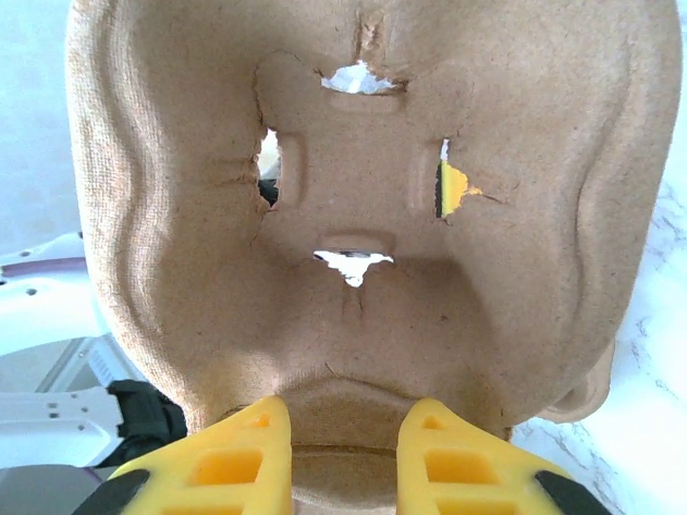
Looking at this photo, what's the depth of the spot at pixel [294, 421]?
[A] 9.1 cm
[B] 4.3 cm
[A] 9.1 cm

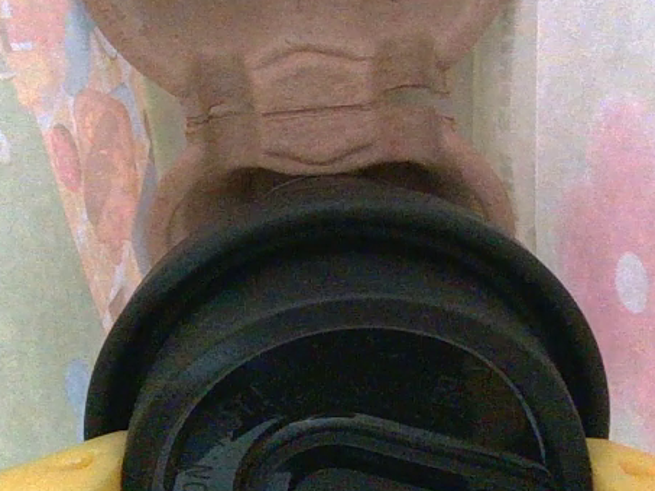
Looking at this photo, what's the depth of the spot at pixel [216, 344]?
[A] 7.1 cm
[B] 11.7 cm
[A] 7.1 cm

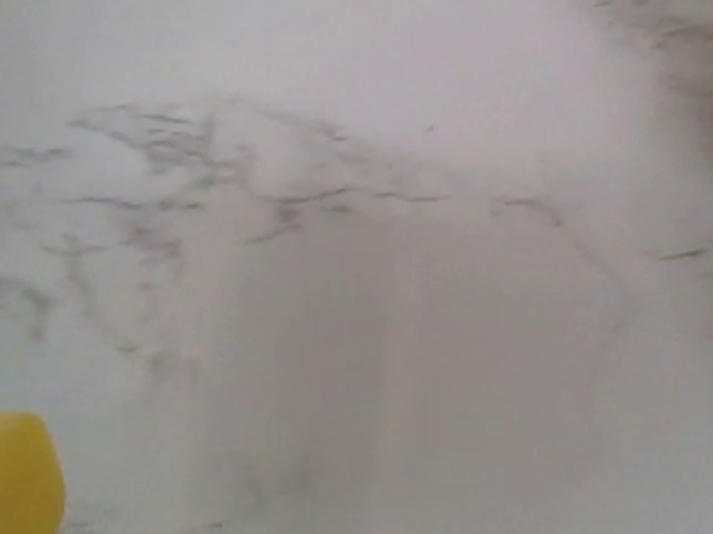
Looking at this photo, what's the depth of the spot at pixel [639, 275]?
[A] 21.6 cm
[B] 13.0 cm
[A] 21.6 cm

